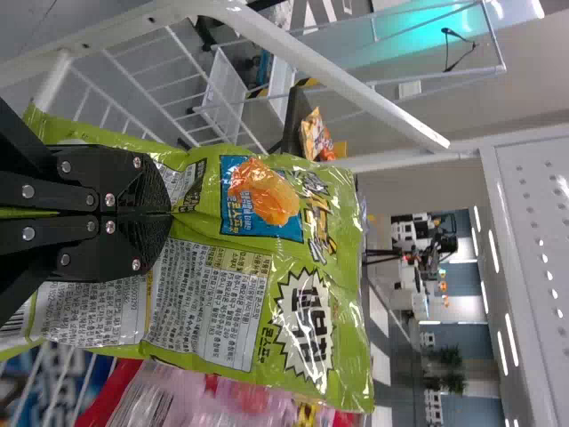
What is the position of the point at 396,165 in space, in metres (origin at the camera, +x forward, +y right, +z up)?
(0.420, 0.129, 0.055)

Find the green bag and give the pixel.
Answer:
[213, 302]

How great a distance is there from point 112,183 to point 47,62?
0.284 m

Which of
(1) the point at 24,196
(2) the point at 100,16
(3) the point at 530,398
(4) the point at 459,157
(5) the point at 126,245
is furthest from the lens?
(2) the point at 100,16

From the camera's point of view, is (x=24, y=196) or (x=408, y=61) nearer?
(x=24, y=196)

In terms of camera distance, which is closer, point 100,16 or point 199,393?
point 199,393

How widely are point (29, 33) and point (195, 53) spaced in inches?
40.17

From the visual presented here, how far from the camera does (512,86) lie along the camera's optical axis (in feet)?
5.462

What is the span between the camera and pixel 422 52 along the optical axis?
2.044m

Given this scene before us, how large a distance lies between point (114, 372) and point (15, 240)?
27.1 cm

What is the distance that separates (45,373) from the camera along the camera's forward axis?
317mm

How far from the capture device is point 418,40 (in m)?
2.099

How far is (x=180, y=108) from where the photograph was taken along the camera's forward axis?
199.6 centimetres

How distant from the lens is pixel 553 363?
10.84 inches

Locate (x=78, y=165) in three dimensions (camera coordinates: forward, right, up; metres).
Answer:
(0.114, -0.069, 0.015)

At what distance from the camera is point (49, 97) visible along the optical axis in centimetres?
29.3

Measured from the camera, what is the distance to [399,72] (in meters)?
2.071

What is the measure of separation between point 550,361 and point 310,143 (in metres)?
1.160
